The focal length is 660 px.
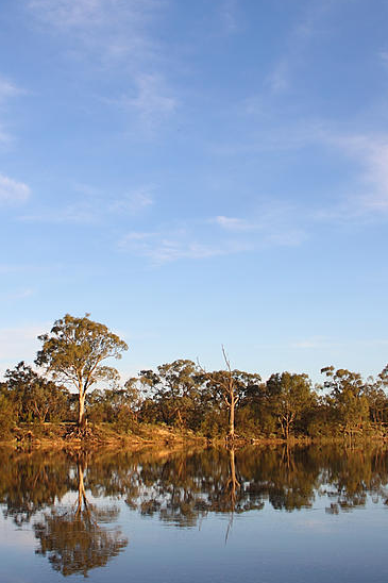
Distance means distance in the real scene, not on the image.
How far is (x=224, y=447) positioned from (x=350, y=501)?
54.3m

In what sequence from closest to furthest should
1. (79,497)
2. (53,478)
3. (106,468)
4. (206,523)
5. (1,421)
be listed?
(206,523), (79,497), (53,478), (106,468), (1,421)

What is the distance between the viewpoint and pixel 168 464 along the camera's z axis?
49.2 m

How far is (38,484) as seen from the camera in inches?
1301

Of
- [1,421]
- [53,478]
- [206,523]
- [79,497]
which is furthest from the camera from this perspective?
[1,421]

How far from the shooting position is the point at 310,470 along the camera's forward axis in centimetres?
4223

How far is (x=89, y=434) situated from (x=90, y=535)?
53434 millimetres

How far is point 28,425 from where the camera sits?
71912 millimetres

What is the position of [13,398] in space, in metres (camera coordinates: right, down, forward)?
(-21.52, 12.87, 78.31)

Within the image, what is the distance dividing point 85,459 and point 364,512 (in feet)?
114

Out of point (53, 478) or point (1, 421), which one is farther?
point (1, 421)

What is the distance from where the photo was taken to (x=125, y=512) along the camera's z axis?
24.3m

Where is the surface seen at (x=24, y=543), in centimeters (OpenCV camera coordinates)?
(-471, 701, 1848)

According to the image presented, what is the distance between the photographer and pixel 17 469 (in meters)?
42.3

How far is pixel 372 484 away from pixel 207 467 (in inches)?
583

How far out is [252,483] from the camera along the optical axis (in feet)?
112

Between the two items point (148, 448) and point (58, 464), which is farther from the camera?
point (148, 448)

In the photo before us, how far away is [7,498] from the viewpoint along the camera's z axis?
27870mm

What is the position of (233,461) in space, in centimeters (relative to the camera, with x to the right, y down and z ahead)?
(308, 1361, 5354)

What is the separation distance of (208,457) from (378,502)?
32.2 metres

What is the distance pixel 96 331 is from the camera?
7379cm

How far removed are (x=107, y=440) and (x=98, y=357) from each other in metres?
9.08

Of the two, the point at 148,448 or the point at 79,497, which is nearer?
the point at 79,497
